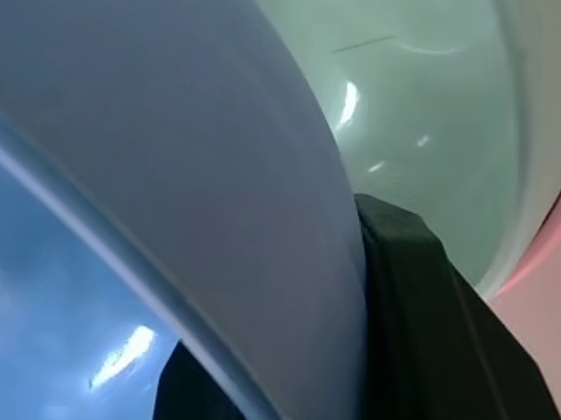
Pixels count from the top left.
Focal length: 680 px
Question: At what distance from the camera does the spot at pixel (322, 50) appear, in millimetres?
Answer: 183 millimetres

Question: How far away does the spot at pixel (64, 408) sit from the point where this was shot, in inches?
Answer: 6.2 inches

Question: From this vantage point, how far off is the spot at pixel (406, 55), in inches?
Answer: 6.7 inches

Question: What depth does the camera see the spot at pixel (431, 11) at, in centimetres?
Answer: 16.0 centimetres

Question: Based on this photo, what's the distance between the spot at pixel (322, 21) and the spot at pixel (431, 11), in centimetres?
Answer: 3.2 centimetres

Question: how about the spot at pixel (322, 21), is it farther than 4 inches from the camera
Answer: yes

